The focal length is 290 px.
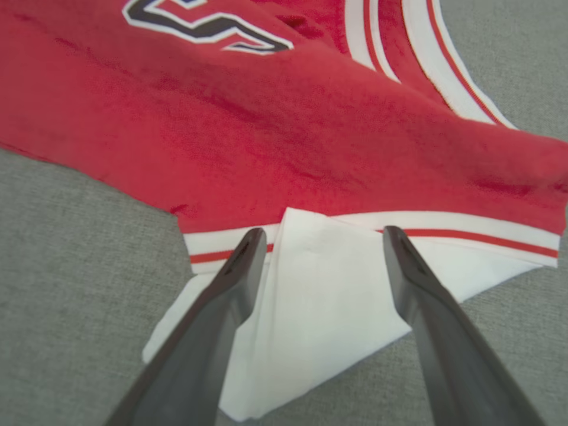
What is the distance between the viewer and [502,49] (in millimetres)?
177

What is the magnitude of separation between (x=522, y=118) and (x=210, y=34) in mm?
175

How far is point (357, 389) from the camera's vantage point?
4.65 inches

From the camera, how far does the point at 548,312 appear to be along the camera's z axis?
0.124 meters

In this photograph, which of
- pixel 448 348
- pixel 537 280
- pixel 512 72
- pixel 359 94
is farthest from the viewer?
pixel 512 72

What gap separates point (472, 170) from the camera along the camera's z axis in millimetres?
114

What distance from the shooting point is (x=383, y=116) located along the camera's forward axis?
107 mm

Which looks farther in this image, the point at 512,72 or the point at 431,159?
the point at 512,72

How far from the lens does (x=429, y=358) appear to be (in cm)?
6.5

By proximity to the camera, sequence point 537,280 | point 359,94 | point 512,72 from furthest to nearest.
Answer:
point 512,72
point 537,280
point 359,94

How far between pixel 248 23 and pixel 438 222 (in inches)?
4.62

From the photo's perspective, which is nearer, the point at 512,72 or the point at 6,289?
the point at 6,289

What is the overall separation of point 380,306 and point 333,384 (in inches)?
1.46

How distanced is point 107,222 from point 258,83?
0.300 ft

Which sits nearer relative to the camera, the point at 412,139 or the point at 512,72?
the point at 412,139

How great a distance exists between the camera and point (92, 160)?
0.473 ft

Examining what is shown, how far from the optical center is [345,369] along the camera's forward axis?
0.118 m

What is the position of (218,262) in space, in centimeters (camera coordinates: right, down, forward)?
(-2.8, 2.1, 12.8)

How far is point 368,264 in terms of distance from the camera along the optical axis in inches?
4.87

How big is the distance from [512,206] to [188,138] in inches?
5.97

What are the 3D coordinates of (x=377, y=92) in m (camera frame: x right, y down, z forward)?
(0.034, -0.044, 0.104)

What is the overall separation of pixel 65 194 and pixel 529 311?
0.222 m

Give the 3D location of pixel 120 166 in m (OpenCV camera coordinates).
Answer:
(-0.075, -0.022, 0.142)
